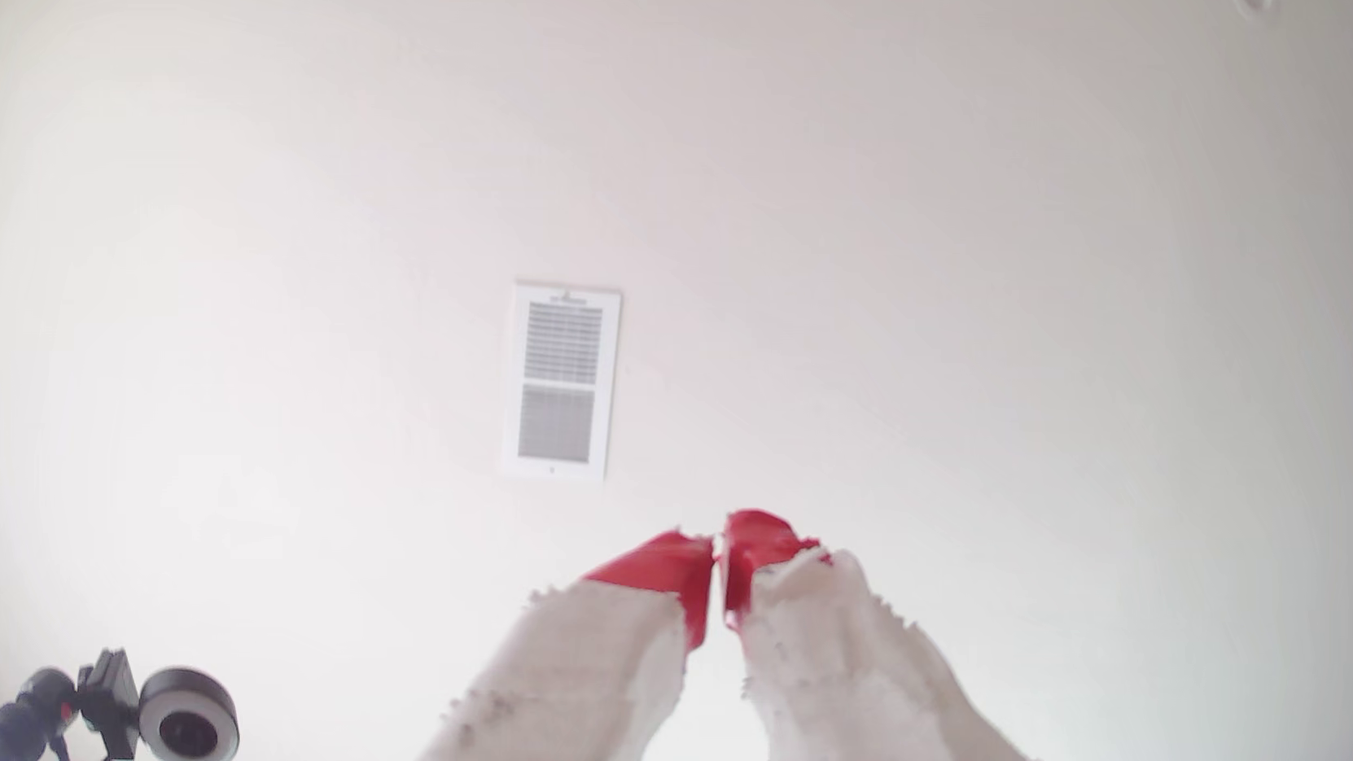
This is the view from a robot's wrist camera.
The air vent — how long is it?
About 8.0 inches
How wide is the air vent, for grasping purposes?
About 4.2 inches
